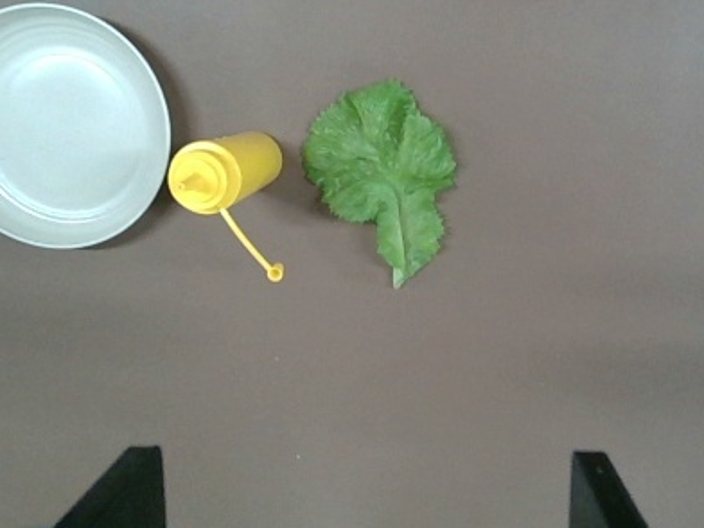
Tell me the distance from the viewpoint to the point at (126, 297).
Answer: 637 millimeters
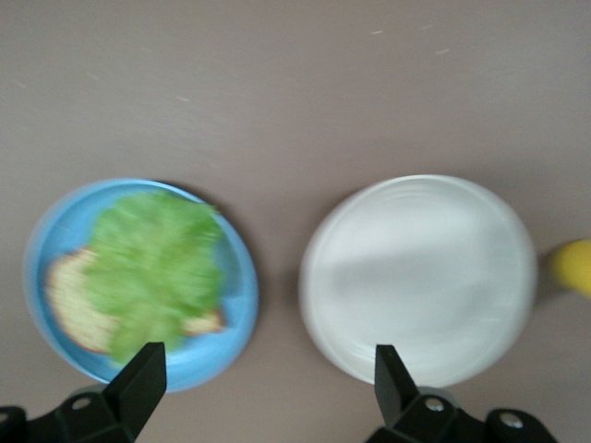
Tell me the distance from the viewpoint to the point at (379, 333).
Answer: 324 millimeters
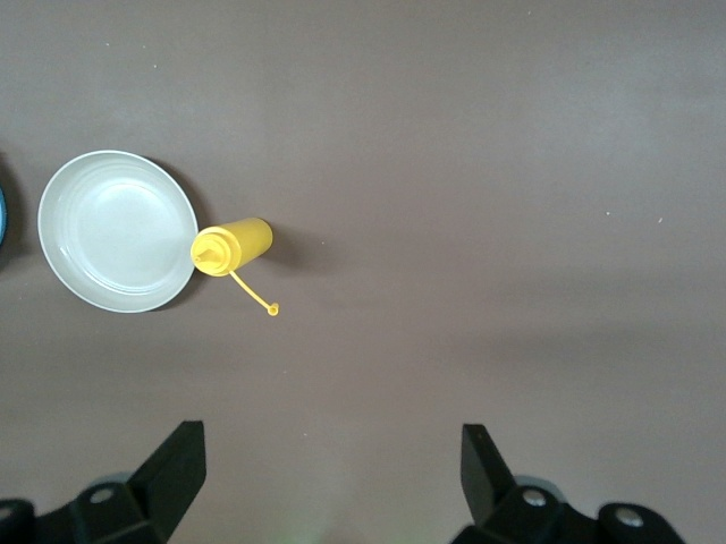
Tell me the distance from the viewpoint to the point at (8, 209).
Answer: 552 millimeters
